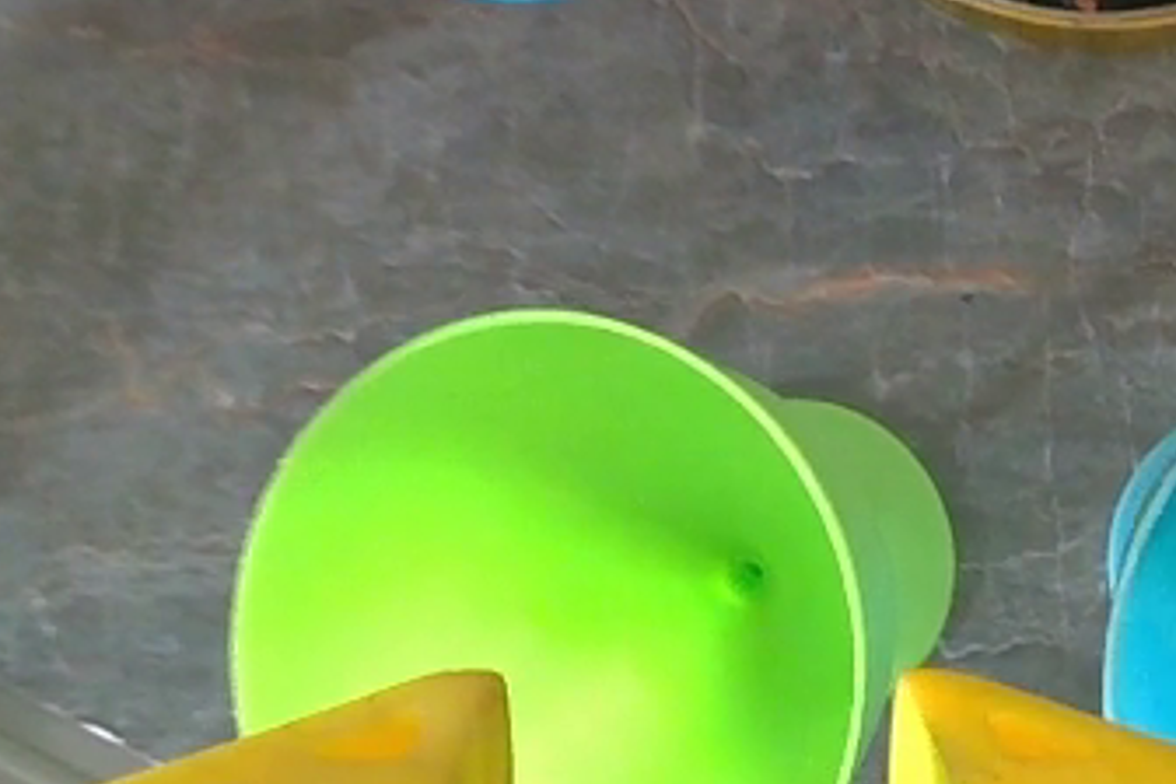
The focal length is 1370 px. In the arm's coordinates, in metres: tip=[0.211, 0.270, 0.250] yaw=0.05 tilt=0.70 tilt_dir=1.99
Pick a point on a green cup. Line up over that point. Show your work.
Green cup: pixel (698, 565)
Where the gripper would land: (897, 626)
Error right in the picture ~ -0.052 m
Error up in the picture ~ 0.003 m
Picture right, in the arm's axes = (cos(yaw), sin(yaw)) = (cos(0.05), sin(0.05)) = (0.999, 0.050)
Picture up, in the arm's axes = (-sin(yaw), cos(yaw)) = (-0.050, 0.999)
Move = error right * picture right + error up * picture up = -0.052 * (0.999, 0.050) + 0.003 * (-0.050, 0.999) = (-0.052, 0.000) m
New position = tip + move = (0.211, 0.270) + (-0.052, 0.000) = (0.159, 0.270) m
Length of the move = sqrt((-0.052)**2 + 0.000**2) = 0.052 m
Lined up to begin with (within 0.02 m)? 0.052 >= 0.02, so no
